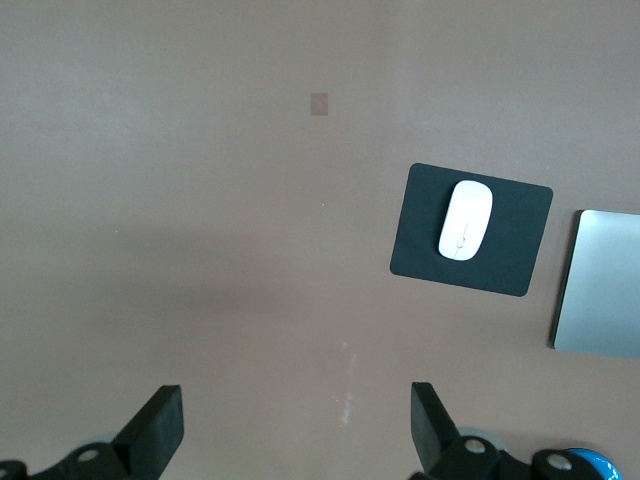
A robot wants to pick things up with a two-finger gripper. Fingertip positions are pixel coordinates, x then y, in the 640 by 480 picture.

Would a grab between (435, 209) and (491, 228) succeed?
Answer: Yes

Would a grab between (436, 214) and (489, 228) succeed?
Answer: Yes

